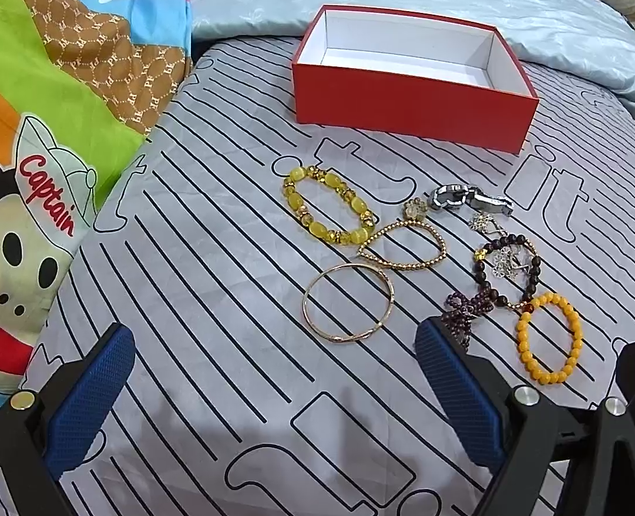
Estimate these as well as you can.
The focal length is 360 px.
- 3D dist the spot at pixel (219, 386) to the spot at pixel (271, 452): 5.1 centimetres
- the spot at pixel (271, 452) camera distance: 18.3 centimetres
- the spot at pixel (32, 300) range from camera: 21.1 centimetres
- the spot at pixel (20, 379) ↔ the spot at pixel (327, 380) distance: 22.8 centimetres
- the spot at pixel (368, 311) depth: 23.2 centimetres
